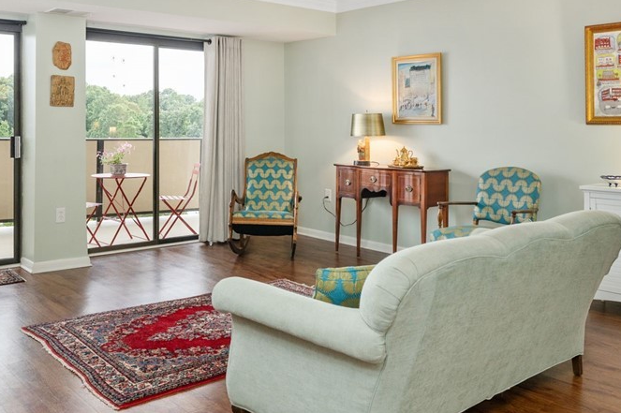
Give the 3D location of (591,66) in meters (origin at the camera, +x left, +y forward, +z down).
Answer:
(-2.08, 4.80, -1.05)

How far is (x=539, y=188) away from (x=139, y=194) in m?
3.73

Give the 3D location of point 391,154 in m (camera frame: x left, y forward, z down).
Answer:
(-0.79, 6.26, -0.52)

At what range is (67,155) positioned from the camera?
532 centimetres

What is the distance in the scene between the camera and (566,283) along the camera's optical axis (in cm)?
289

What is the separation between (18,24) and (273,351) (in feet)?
14.1

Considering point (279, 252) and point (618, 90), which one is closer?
point (618, 90)

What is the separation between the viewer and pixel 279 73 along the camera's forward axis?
7.20 metres

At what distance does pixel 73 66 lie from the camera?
523cm

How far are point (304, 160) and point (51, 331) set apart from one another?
3.95 metres

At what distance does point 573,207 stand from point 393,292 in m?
3.57

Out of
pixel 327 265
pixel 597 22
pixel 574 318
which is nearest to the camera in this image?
pixel 574 318

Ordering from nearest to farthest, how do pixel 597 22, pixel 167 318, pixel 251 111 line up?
pixel 167 318 → pixel 597 22 → pixel 251 111

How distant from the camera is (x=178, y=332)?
3775mm

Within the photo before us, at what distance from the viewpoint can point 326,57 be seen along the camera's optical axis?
674 cm

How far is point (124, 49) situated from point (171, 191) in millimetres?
1566

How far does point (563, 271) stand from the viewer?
2.82m

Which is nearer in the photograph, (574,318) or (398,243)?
(574,318)

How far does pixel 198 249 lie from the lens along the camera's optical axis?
635 cm

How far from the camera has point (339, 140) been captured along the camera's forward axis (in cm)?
672

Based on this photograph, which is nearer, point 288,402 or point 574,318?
point 288,402

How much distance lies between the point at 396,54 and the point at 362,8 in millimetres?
668

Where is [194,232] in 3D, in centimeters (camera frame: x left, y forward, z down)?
(128, 678, 29)
